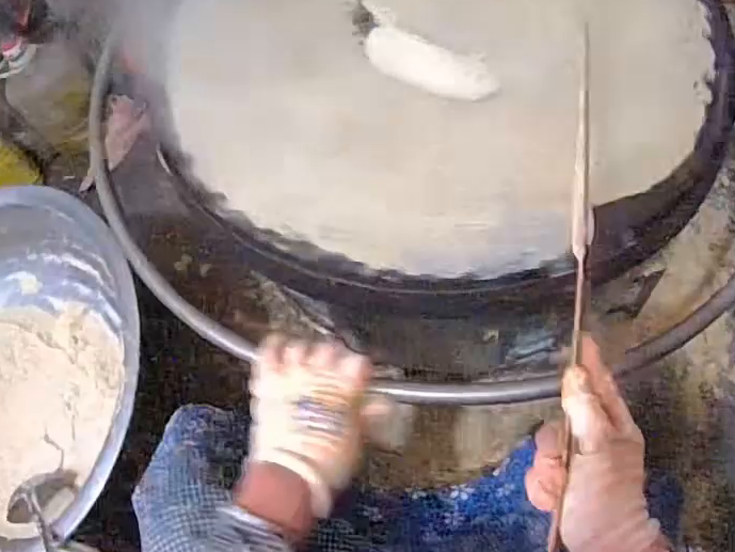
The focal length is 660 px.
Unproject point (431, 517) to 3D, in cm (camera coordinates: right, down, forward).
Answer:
(7.9, 29.7, 77.0)

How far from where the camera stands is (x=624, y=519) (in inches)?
14.84

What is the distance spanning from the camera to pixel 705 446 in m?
0.899

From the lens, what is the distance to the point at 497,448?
995 mm

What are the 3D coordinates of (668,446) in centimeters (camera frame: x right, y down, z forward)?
(45.7, 25.0, 89.3)

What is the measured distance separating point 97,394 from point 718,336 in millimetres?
978

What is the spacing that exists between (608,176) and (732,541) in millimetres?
680

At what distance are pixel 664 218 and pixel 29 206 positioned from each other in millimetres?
792

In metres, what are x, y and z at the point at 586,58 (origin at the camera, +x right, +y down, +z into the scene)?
(0.211, -0.213, 0.587)

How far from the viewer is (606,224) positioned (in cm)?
53.0

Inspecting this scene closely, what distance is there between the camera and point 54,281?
0.946 metres

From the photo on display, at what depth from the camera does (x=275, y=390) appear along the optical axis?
51.6 cm

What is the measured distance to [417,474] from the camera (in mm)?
1024

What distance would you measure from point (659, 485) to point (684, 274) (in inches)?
13.59

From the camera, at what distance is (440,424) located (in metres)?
1.024

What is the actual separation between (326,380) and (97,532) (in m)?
0.559

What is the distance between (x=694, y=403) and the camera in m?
0.938
